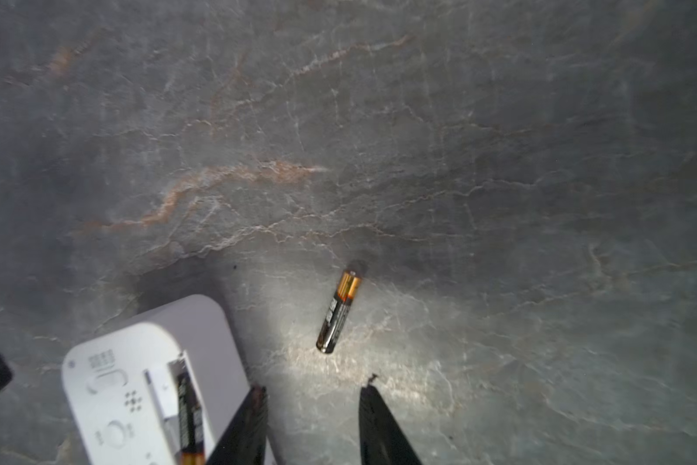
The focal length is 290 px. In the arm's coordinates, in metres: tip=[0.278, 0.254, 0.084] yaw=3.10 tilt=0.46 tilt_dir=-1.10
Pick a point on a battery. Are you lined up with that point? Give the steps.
Battery: pixel (350, 281)
Going straight down, the gripper lands at: (338, 334)
Offset right in the image ~ 0.005 m
Offset up in the image ~ 0.027 m
Image right, in the arm's axes = (cos(yaw), sin(yaw)) = (cos(3.10), sin(3.10)) = (-0.999, 0.042)
Image up, in the arm's axes = (-sin(yaw), cos(yaw)) = (-0.042, -0.999)
Move = offset right * image right + offset up * image up = 0.005 * (-0.999, 0.042) + 0.027 * (-0.042, -0.999) = (-0.006, -0.027) m
Goal = tip + move = (0.278, 0.254) + (-0.006, -0.027) = (0.272, 0.227) m
Distance to move = sqrt((-0.006)**2 + (-0.027)**2) = 0.028 m
Lined up (within 0.02 m)? 0.028 >= 0.02, so no
